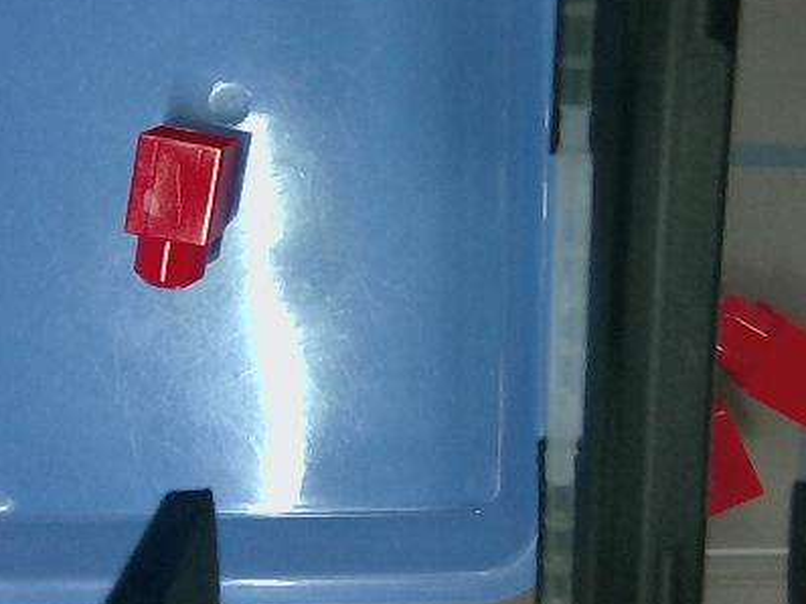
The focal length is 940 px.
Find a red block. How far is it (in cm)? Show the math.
Position in the image: (790, 367)
Endpoints: (758, 400), (802, 327)
Apparent size = √((802 − 758)² + (400 − 327)²) = 85 px
Real size ≈ 3.2 cm
Distance from the camera = focal length × real size ÷ apparent size = 940 × 3.2 ÷ 85 = 35.4 cm
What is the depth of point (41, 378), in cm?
38.2
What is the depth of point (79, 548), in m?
0.383
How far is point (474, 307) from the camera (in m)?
0.381
